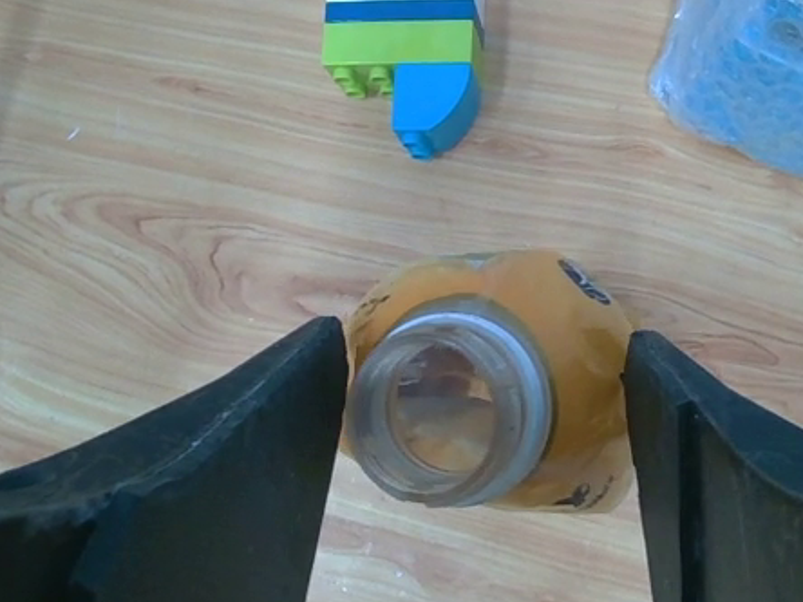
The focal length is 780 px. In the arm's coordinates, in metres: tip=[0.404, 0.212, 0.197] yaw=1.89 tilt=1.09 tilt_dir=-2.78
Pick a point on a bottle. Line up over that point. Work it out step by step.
Bottle: at (485, 411)
Spot straight below the gripper: (482, 338)
Gap right in the picture ≈ 0.002 m
Gap up in the picture ≈ -0.013 m
Picture right, in the arm's axes = (cos(yaw), sin(yaw)) = (cos(1.89), sin(1.89)) = (-0.314, 0.949)
Picture up, in the arm's axes = (-sin(yaw), cos(yaw)) = (-0.949, -0.314)
Move = gap right × picture right + gap up × picture up = 0.002 × (-0.314, 0.949) + (-0.013) × (-0.949, -0.314) = (0.012, 0.006) m
Target = tip + move = (0.404, 0.212) + (0.012, 0.006) = (0.416, 0.218) m
Length of the move = √(0.012² + 0.006²) = 0.013 m
Lined up to begin with (within 0.02 m)? 0.013 < 0.02, so yes
